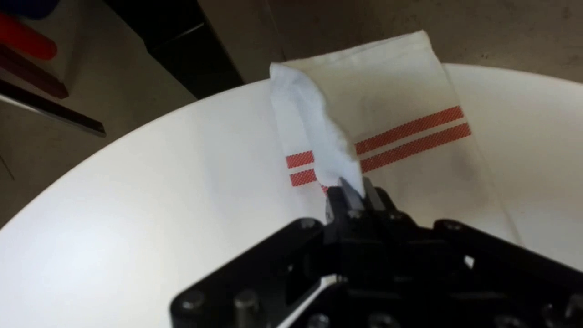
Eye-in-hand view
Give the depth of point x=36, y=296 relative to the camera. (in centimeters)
Approximately 28 centimeters
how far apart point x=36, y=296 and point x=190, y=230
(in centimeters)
Approximately 14 centimeters
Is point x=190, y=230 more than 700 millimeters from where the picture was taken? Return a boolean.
False
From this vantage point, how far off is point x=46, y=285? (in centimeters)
Approximately 28 centimeters
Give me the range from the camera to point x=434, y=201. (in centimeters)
Approximately 25 centimeters
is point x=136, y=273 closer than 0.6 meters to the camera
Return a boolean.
True
